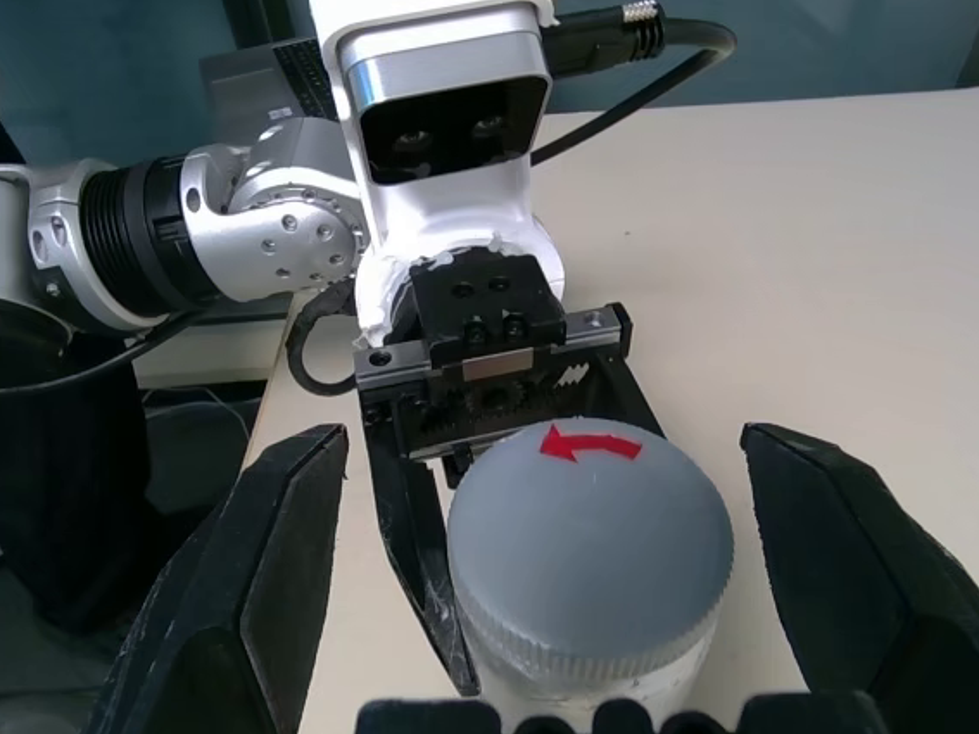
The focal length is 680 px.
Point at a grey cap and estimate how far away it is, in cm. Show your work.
Position in the image: (593, 534)
Endpoints: (449, 549), (731, 549)
Apparent size = 731 − 449 = 282 px
True size ≈ 4.6 cm
Depth = focal length × true size / apparent size = 680 × 4.6 / 282 = 11.1 cm
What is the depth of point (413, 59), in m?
0.14
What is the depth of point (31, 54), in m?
1.06
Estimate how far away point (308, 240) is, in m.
0.25
